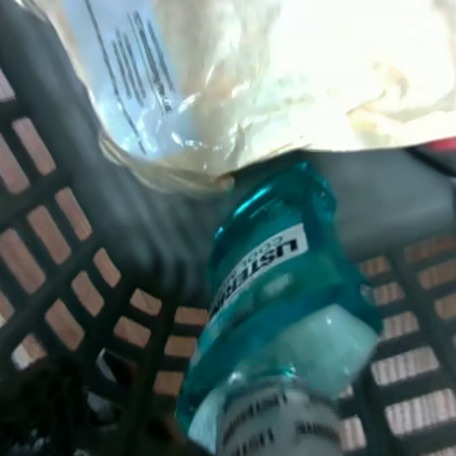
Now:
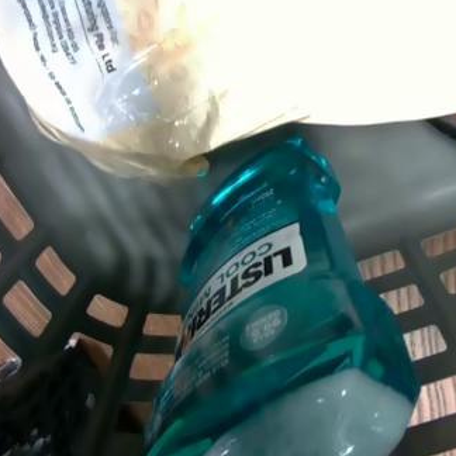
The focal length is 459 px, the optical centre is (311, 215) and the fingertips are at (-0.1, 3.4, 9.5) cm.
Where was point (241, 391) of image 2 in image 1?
[260, 324]
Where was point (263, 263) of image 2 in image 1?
[276, 250]
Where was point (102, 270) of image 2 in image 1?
[143, 269]
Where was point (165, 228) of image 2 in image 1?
[193, 237]
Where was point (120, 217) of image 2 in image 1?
[157, 226]
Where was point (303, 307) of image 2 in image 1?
[303, 271]
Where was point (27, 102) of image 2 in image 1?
[105, 131]
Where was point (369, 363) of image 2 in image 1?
[347, 304]
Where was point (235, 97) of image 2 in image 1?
[257, 129]
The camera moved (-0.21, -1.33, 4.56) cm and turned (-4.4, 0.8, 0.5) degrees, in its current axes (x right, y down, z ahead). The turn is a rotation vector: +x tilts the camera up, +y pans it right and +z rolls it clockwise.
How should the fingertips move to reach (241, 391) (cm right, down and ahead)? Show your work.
Same point in image 1: (260, 324)
Lens distortion: small
Corrected for the turn = (260, 324) rotated by (4.4, -0.8, -0.5) degrees = (255, 288)
Parallax in y = 288 - 391 = -103 px
Pixels from centre = 288 - 215 = 73 px
Depth = (focal length · move down - pixels from centre · move ahead) / parallax = (459 · (-1.33) - 73 · 4.56) / (-103) = (-610.47 - 332.88) / (-103) = -943.35 / (-103) = 9.2 cm
Right of the camera = (x - centre x) · depth / focal length = (241 - 311) · 9.2 / 459 = -1.4 cm
Down from the camera = (y - centre y) · depth / focal length = (391 - 215) · 9.2 / 459 = 3.5 cm
Offset = (right, down, depth) - fingertips = (-1.4, 3.5, 9.2) - (-0.1, 3.4, 9.5) = (-1.3, 0.1, -0.3) cm
Would the fingertips close on that exact spot? yes
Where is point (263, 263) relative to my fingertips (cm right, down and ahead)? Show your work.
Same point in image 1: (276, 250)
Lens distortion: small
Corrected for the turn = (276, 250) rotated by (4.4, -0.8, -0.5) degrees = (270, 215)
Parallax in y = 215 - 263 = -48 px
Pixels from centre = 215 - 215 = 0 px
Depth = (focal length · move down - pixels from centre · move ahead) / parallax = (459 · (-1.33) - 0 · 4.56) / (-48) = (-610.47 - 0) / (-48) = -610.47 / (-48) = 12.7 cm
Right of the camera = (x - centre x) · depth / focal length = (263 - 311) · 12.7 / 459 = -1.3 cm
Down from the camera = (y - centre y) · depth / focal length = (263 - 215) · 12.7 / 459 = 1.3 cm
Offset = (right, down, depth) - fingertips = (-1.3, 1.3, 12.7) - (-0.1, 3.4, 9.5) = (-1.2, -2.1, 3.2) cm
Would the fingertips close on that exact spot? no
